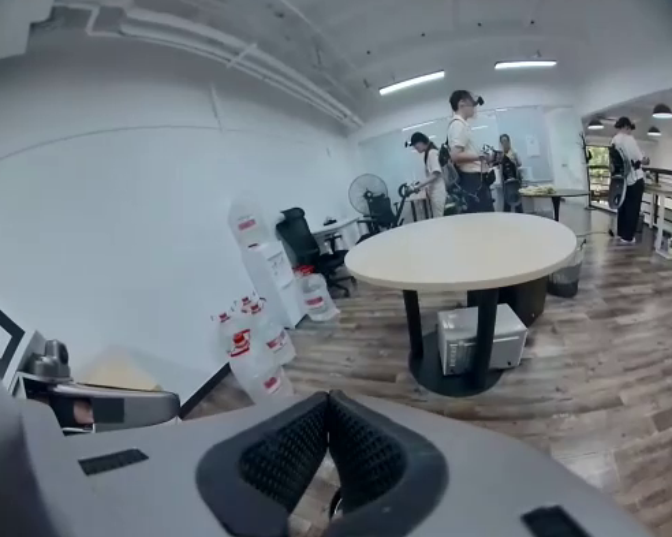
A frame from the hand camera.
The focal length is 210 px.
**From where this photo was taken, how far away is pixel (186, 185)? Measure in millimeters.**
Estimated at 1518 millimeters.

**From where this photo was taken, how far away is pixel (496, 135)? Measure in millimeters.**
Estimated at 3716 millimeters.

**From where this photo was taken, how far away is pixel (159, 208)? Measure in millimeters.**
Estimated at 1298 millimeters.

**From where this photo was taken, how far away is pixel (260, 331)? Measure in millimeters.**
Estimated at 1438 millimeters.

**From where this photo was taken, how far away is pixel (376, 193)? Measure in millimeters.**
Estimated at 4732 millimeters.

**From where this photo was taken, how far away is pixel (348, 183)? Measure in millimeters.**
Estimated at 4629 millimeters.

